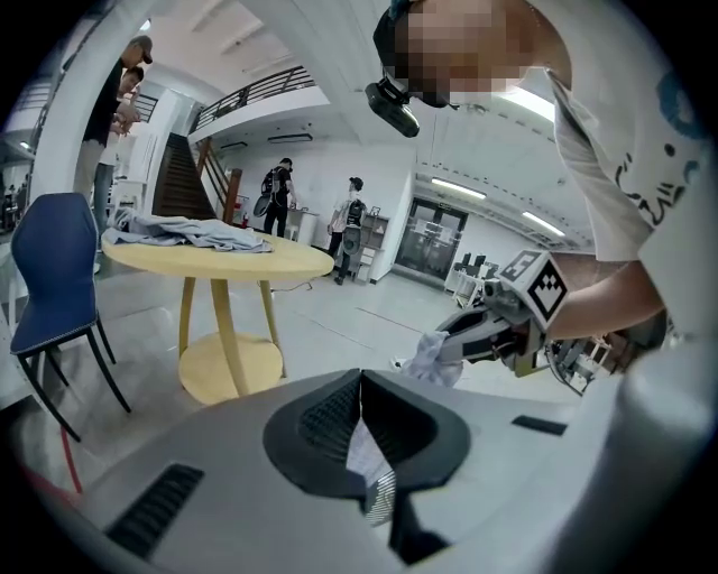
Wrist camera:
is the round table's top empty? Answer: No, there's some fabric lying on it.
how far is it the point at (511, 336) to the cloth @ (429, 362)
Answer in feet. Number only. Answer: 0.4
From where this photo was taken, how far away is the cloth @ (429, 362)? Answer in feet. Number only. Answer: 0.6
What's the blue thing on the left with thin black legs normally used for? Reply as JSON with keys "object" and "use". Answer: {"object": "chair", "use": "sitting on"}
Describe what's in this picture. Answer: A fisheye gripper view of a bright indoor space with a round yellow table, a blue chair, a person in a white top close by on the right using a gripper device with a marker on it, and several people standing in the background.
